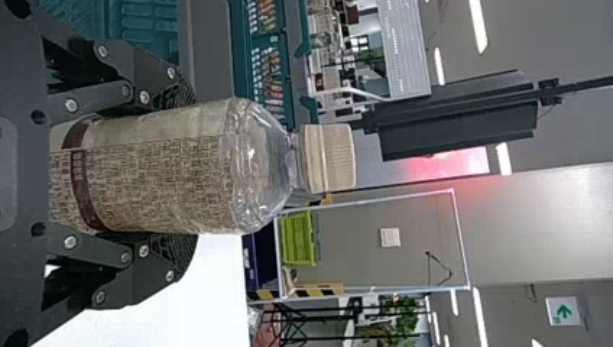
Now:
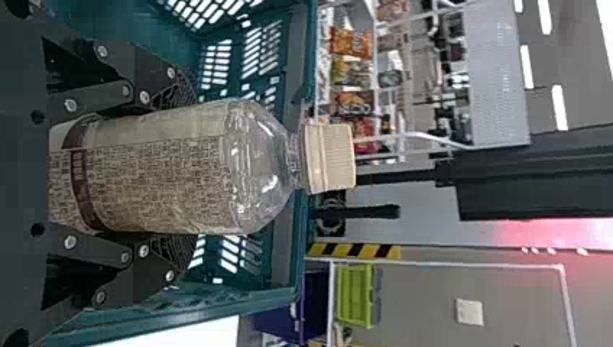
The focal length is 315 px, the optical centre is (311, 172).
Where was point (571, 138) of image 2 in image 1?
[459, 87]
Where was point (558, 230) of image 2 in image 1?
[445, 163]
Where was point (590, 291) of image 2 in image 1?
[470, 204]
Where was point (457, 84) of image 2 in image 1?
[355, 47]
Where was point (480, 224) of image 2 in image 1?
[395, 164]
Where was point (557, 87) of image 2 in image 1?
[437, 49]
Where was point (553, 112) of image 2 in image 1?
[435, 69]
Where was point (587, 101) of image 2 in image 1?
[459, 61]
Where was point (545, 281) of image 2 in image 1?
[442, 202]
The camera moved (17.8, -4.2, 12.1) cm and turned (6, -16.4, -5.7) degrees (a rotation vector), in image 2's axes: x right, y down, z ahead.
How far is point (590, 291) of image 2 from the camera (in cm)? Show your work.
Same point in image 1: (470, 204)
Lens distortion: small
Corrected for the turn = (470, 204) rotated by (-6, 16.4, 5.7) degrees = (605, 274)
Disparity in y = 274 − 291 = -17 px
Pixels from centre = 274 − 172 = 102 px
Depth = (focal length × move down − pixels from centre × move ahead) / disparity = (315 × (-4.2) − 102 × 12.1) / (-17) = (-1323 − 1234.2) / (-17) = -2557.2 / (-17) = 150.4 cm
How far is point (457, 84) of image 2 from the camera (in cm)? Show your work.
Same point in image 1: (355, 47)
Lens distortion: small
Corrected for the turn = (355, 47) rotated by (-6, 16.4, 5.7) degrees = (462, 84)
Disparity in x = 462 − 457 = 5 px, too small to triangulate
Depth ≈ 638.6 cm
